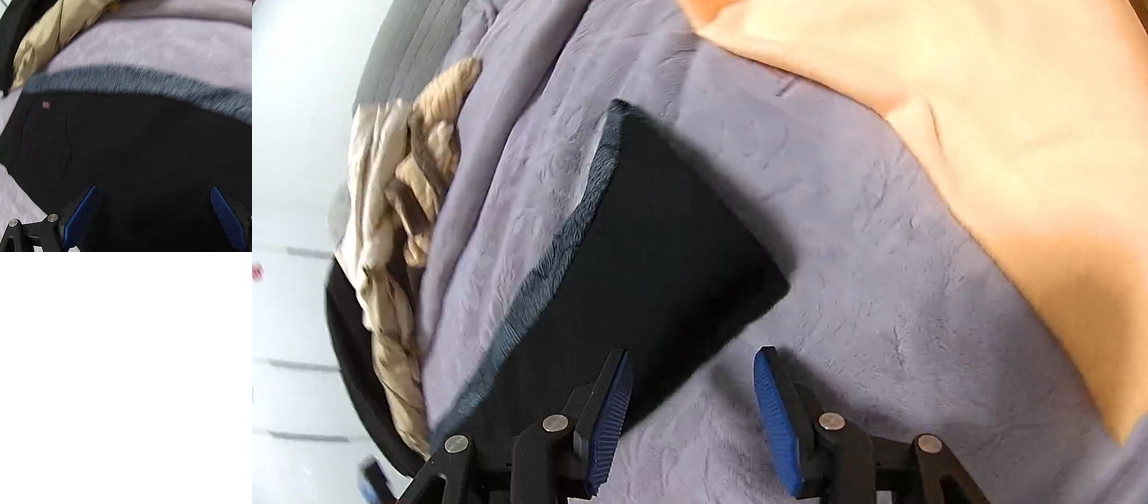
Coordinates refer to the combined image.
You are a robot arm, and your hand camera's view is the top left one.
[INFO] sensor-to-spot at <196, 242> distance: 8.6 cm
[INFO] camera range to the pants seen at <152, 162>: 12.6 cm
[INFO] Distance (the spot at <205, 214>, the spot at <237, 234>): 4.6 cm
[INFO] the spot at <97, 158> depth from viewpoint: 14.8 cm
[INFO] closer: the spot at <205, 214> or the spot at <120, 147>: The spot at <205, 214>
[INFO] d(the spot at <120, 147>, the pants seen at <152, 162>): 3.4 cm
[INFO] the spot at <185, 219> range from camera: 9.8 cm
